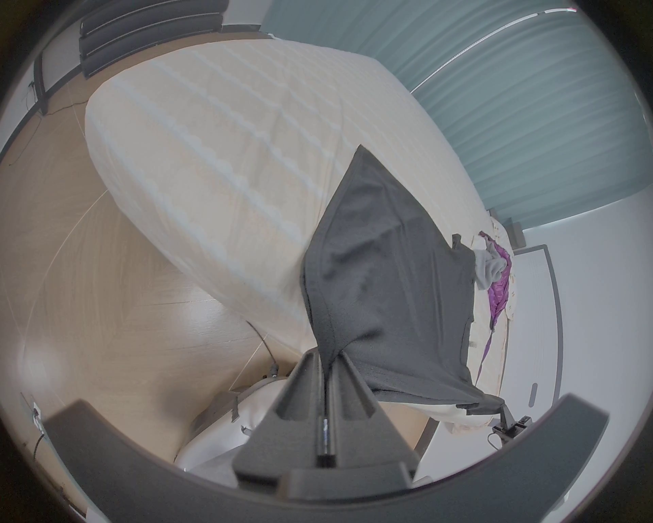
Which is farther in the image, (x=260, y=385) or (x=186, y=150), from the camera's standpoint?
(x=260, y=385)

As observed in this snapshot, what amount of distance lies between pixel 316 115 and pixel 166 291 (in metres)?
0.601

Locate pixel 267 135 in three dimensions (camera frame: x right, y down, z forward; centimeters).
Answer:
(-8.3, -18.0, 21.5)

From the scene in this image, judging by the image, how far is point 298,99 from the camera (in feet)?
0.864

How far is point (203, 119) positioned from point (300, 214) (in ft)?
0.640

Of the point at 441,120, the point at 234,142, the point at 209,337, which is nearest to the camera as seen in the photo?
the point at 234,142

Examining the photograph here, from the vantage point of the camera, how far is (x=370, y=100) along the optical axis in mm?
427

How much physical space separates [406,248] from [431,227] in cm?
14.0

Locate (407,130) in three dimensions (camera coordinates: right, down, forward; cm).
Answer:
(29.6, -46.8, 51.1)

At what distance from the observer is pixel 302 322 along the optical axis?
0.209 m

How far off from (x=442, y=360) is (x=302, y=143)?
0.534 meters

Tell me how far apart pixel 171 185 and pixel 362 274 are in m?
0.263

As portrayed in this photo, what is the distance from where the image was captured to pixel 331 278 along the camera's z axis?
215 millimetres

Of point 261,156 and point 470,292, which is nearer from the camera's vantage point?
point 261,156

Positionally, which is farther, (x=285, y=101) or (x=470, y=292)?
(x=470, y=292)

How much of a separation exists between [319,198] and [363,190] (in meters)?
0.089

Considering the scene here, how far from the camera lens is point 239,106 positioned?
0.652ft

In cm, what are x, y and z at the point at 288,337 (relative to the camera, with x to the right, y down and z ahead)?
(-5.2, 10.9, 23.9)

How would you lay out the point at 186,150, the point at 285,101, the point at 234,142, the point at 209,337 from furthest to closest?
the point at 209,337 > the point at 285,101 > the point at 234,142 > the point at 186,150

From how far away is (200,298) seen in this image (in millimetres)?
465

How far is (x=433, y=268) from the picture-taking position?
364mm

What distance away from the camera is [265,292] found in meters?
0.193

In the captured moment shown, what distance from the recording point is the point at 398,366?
0.806 ft
